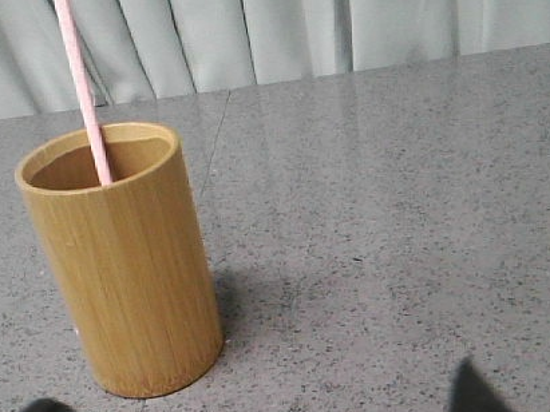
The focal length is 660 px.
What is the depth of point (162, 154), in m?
0.343
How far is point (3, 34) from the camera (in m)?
0.754
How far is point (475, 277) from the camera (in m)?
0.407
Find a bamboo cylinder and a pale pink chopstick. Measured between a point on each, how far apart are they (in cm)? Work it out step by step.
Bamboo cylinder: at (123, 257), depth ≈ 31.3 cm
Pale pink chopstick: at (76, 68), depth ≈ 33.5 cm
Gap across the image ≈ 9.9 cm
Depth gap = 33.5 - 31.3 = 2.2 cm
Distance = √(gap across the image² + depth gap²) = √(9.9² + 2.2²) = 10.1 cm
